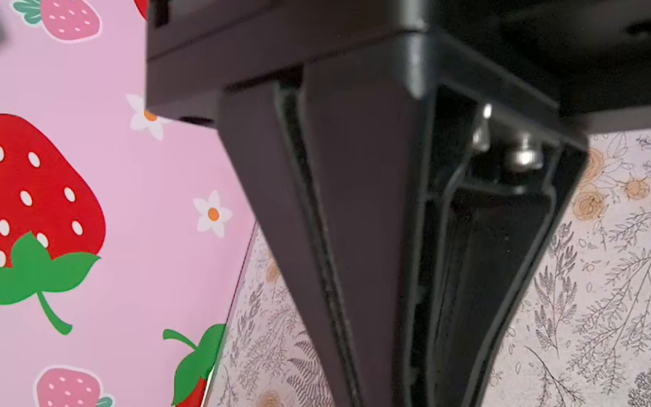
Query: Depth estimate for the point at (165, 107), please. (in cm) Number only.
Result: 10.8
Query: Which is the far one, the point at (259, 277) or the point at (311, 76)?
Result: point at (259, 277)
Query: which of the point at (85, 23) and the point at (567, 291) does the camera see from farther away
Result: point at (85, 23)
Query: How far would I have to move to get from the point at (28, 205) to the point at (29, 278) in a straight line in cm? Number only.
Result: 7.5
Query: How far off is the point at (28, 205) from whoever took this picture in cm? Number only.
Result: 59.6
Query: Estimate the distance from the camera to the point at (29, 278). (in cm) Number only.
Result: 58.0
